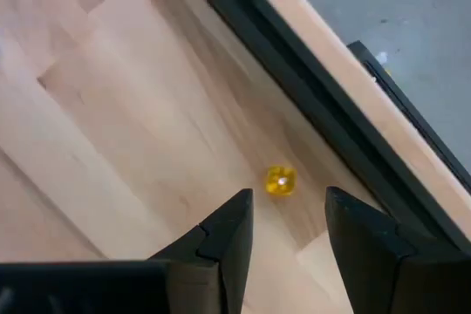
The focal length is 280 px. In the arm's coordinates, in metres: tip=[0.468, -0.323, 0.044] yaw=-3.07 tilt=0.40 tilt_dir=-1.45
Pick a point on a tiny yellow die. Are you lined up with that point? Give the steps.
Tiny yellow die: pixel (281, 181)
Spot straight below the gripper: (289, 193)
Error right in the picture ≈ -0.005 m
Error up in the picture ≈ 0.006 m
Picture right, in the arm's axes = (cos(yaw), sin(yaw)) = (cos(-3.07), sin(-3.07)) = (-0.997, -0.072)
Picture up, in the arm's axes = (-sin(yaw), cos(yaw)) = (0.072, -0.997)
Move = error right × picture right + error up × picture up = -0.005 × (-0.997, -0.072) + 0.006 × (0.072, -0.997) = (0.005, -0.006) m
New position = tip + move = (0.468, -0.323) + (0.005, -0.006) = (0.473, -0.329) m
Distance to move = √(0.005² + (-0.006)²) = 0.008 m
Lined up (within 0.02 m)? 0.008 < 0.02, so yes
